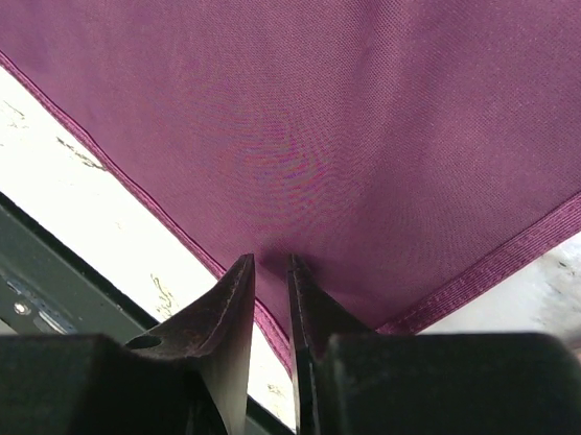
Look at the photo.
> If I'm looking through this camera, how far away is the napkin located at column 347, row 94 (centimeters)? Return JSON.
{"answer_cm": 11.2}
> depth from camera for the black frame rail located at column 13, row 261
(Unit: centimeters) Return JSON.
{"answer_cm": 25.5}
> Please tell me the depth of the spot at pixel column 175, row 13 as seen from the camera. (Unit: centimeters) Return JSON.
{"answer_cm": 12.4}
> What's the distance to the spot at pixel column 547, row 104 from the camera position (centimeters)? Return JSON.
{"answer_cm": 9.4}
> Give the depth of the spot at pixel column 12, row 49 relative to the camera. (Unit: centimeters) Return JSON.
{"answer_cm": 16.4}
